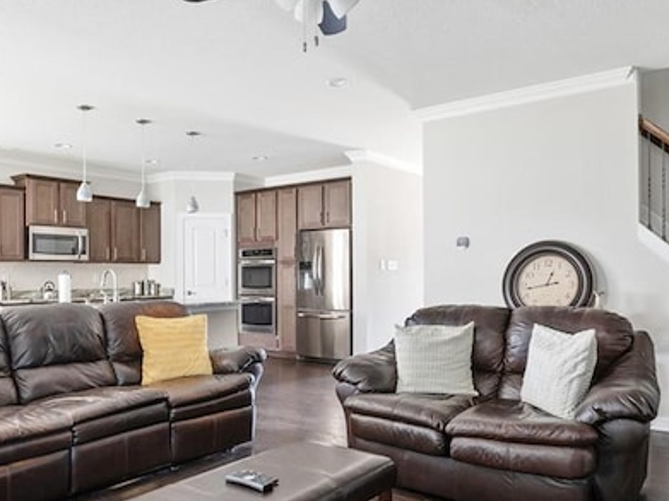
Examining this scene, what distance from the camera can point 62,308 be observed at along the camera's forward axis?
378 centimetres

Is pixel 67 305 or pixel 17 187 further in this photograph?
pixel 17 187

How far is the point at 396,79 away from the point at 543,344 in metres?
2.44

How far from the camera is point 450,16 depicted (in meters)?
3.38

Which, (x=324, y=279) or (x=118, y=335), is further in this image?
(x=324, y=279)

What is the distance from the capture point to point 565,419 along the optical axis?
8.54 feet

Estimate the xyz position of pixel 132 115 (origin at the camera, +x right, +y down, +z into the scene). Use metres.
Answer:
(-1.93, -1.28, 5.46)

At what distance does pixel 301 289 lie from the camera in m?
7.61

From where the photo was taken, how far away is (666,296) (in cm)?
406

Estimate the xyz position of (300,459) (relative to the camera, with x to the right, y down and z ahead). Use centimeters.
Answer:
(-14, 89, 229)

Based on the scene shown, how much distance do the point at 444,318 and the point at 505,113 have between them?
2.12 metres

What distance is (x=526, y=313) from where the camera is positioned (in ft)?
11.4

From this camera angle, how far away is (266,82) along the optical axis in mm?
4532

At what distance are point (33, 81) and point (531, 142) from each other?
4038 mm

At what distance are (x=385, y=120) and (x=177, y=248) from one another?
4.03 m

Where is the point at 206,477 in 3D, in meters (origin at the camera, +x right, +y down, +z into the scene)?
(-0.50, 0.89, 2.11)

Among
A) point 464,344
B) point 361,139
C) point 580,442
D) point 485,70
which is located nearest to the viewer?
point 580,442

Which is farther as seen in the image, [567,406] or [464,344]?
[464,344]

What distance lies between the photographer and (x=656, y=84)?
17.0 ft

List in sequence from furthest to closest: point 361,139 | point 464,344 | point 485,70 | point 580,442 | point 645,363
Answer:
point 361,139
point 485,70
point 464,344
point 645,363
point 580,442

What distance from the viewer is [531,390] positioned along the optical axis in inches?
118

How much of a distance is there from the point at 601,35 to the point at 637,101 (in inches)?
35.0

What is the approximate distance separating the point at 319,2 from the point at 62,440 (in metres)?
2.45
